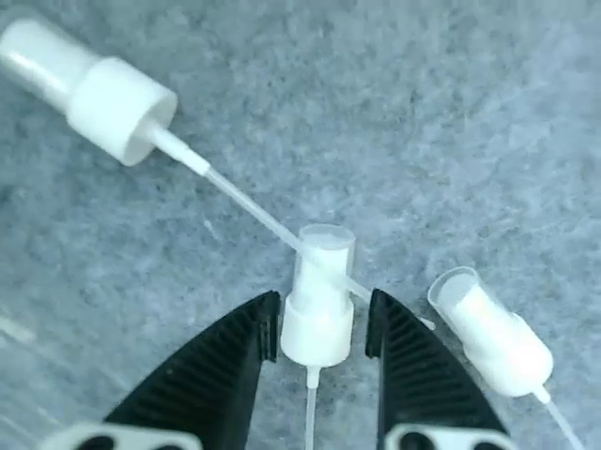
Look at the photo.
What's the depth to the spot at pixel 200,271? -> It's roughly 14.5 centimetres from the lens.
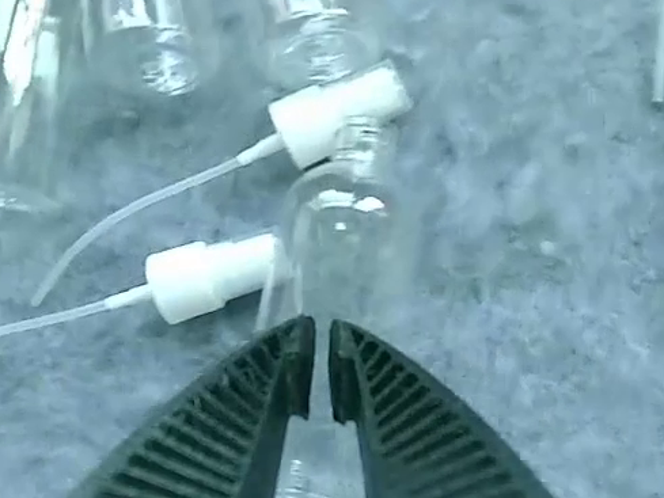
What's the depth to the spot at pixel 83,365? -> It's roughly 20.6 centimetres from the lens.
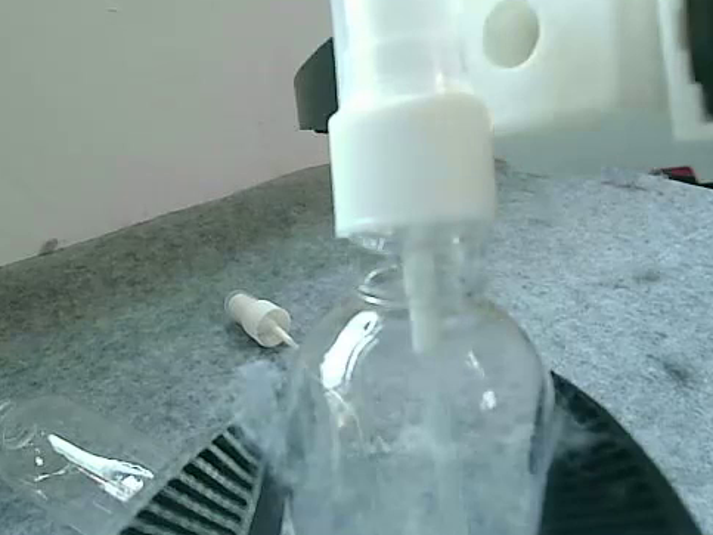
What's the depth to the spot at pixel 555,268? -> It's roughly 53.1 centimetres from the lens.
